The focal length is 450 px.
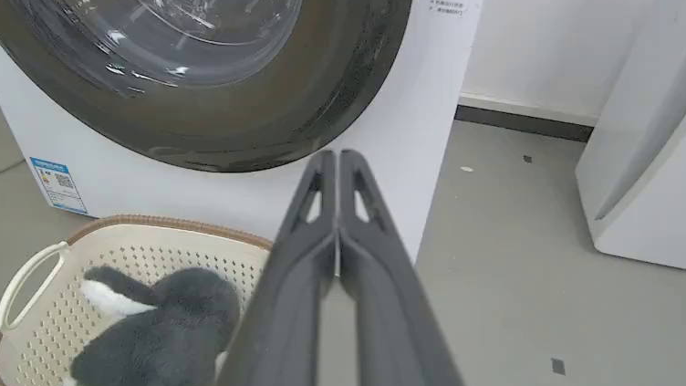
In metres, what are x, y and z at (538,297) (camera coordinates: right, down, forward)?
(0.301, 0.158, 0.720)

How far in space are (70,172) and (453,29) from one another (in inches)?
23.17

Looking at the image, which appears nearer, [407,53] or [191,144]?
[407,53]

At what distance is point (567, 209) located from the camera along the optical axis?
0.863 metres

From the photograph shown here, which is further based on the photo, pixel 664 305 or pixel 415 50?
pixel 664 305

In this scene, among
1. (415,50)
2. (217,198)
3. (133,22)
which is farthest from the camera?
(217,198)

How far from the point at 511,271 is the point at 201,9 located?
60.9 cm

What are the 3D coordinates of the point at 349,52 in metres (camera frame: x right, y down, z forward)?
(0.006, -0.124, 0.386)

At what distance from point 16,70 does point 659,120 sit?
0.867 m

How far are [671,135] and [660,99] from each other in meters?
0.052

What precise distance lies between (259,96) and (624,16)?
0.731 m

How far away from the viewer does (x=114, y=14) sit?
0.498 meters

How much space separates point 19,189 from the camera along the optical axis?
2.672ft

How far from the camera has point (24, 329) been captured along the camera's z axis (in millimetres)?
489

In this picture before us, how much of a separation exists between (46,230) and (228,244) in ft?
1.282

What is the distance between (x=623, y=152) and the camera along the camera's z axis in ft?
2.313

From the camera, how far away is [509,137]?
3.332ft

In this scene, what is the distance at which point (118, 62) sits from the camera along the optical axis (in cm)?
49.8

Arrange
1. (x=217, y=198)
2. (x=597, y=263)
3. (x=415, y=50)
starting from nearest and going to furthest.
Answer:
(x=415, y=50) → (x=217, y=198) → (x=597, y=263)

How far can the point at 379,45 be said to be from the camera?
0.370 m

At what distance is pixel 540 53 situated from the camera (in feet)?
2.891

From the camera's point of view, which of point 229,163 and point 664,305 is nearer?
point 229,163

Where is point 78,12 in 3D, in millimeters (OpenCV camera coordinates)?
(-302, -205, 478)
